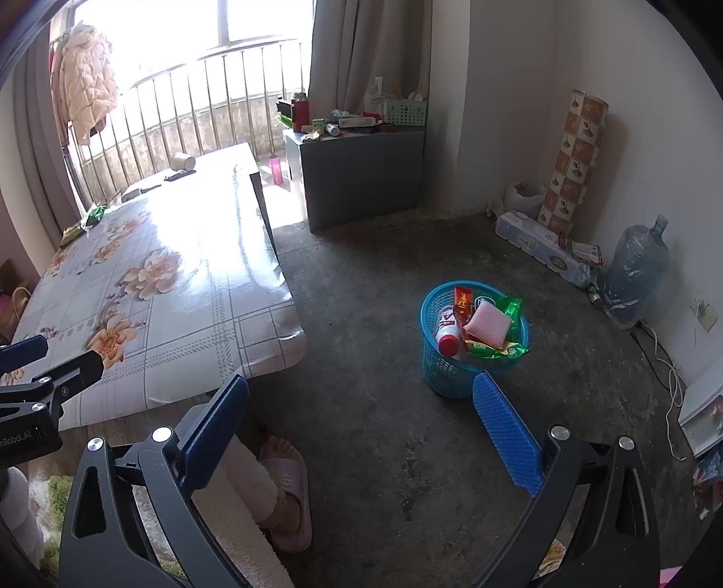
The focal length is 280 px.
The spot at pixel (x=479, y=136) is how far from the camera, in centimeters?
102.3 cm, roughly.
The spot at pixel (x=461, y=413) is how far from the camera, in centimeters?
63.3 cm, roughly.
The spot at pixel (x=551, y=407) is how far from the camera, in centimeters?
61.4 cm, roughly.
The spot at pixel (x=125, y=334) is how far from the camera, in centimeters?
21.7 cm, roughly.
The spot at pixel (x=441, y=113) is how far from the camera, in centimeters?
104.4 cm, roughly.
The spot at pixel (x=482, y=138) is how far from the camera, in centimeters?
103.2 cm, roughly.
